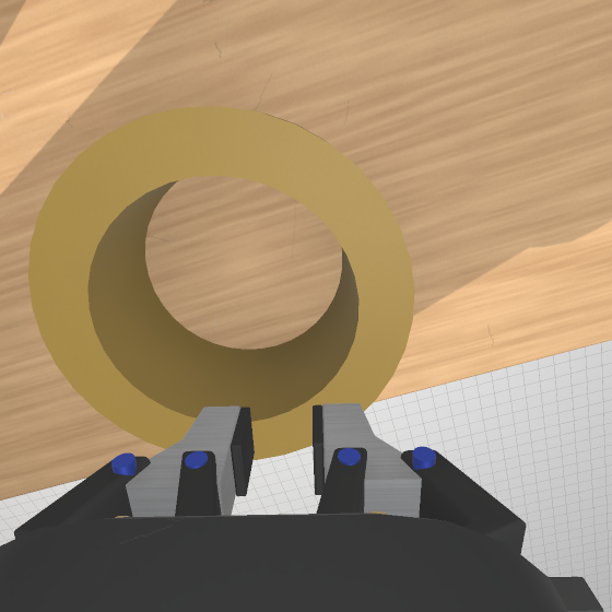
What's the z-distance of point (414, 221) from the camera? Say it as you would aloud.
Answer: six inches
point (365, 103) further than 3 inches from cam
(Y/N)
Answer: Y
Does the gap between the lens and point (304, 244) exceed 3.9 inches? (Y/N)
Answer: Y
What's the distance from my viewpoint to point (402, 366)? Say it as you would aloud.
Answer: seven inches
